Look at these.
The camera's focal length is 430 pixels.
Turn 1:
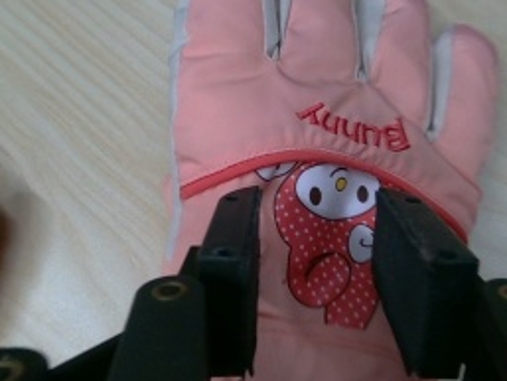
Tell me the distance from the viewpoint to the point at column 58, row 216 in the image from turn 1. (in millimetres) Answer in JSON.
{"answer_mm": 175}
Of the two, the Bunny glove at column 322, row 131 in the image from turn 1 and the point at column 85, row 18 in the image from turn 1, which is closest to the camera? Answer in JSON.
{"answer": "Bunny glove at column 322, row 131 in the image from turn 1"}
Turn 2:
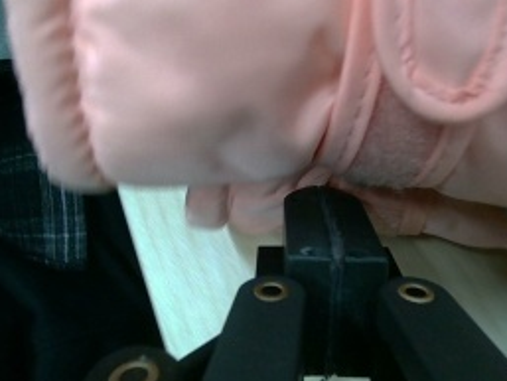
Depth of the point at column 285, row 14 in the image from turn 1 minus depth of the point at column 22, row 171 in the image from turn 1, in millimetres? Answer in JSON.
{"answer_mm": -42}
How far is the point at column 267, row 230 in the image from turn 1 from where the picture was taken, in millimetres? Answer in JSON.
{"answer_mm": 103}
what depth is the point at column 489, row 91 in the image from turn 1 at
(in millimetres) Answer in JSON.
{"answer_mm": 136}
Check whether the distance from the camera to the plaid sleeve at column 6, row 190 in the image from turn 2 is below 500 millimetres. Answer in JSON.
{"answer": true}
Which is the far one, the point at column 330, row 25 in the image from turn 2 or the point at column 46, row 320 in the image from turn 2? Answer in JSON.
{"answer": "point at column 46, row 320 in the image from turn 2"}
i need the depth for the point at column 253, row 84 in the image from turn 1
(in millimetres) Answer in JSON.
{"answer_mm": 124}
